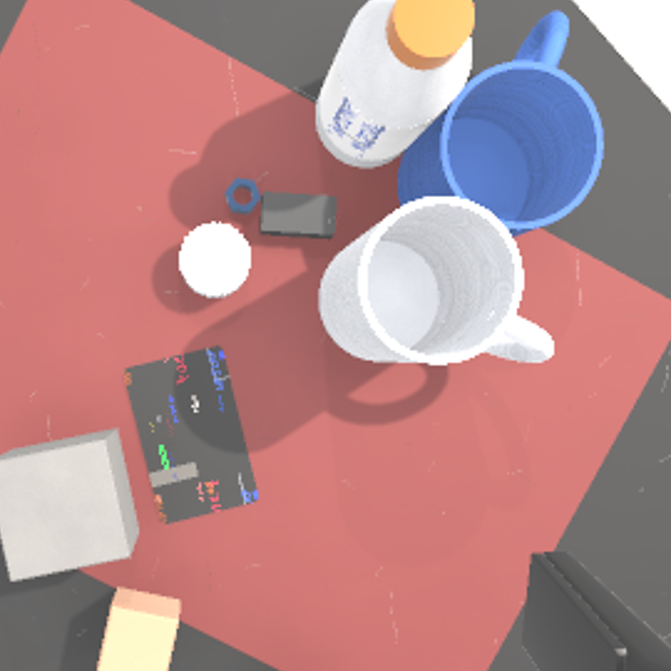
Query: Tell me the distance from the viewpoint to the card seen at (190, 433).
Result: 41.0 centimeters
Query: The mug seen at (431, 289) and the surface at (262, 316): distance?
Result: 9.0 centimeters
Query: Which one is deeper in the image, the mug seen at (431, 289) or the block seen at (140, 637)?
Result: the mug
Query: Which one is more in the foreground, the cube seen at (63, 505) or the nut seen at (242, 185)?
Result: the cube
